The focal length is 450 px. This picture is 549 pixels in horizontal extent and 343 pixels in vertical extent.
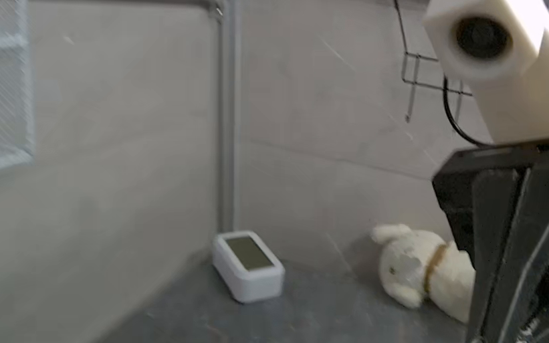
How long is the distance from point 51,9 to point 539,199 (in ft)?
1.792

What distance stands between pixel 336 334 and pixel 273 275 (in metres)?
0.136

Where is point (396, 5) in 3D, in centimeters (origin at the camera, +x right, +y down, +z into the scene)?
(18.9, -23.9, 68.0)

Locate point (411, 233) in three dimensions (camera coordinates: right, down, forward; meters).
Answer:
(0.235, 0.097, 0.735)

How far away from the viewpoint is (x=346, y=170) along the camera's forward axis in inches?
31.46

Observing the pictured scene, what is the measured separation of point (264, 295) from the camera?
2.385 feet

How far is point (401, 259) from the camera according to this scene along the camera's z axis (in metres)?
0.694

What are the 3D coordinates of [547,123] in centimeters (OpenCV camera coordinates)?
(11.5, -2.0, 17.0)

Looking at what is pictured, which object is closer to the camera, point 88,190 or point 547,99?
point 547,99

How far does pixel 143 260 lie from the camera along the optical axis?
29.60 inches

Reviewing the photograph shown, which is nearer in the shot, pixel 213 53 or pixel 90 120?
pixel 90 120

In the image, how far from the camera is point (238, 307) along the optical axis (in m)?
0.710

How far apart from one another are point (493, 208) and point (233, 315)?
0.582m

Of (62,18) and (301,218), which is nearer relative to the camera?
(62,18)

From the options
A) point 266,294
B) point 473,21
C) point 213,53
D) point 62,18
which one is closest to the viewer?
point 473,21

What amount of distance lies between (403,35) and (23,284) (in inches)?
22.71

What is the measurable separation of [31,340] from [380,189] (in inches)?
20.13

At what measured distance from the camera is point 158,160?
0.747 m

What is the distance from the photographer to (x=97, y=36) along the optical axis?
618 mm

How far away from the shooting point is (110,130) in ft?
2.156

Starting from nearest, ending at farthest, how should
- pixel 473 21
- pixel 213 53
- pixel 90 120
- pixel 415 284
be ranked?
pixel 473 21, pixel 90 120, pixel 415 284, pixel 213 53

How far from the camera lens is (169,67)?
73.5 centimetres

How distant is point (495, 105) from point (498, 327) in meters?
0.096
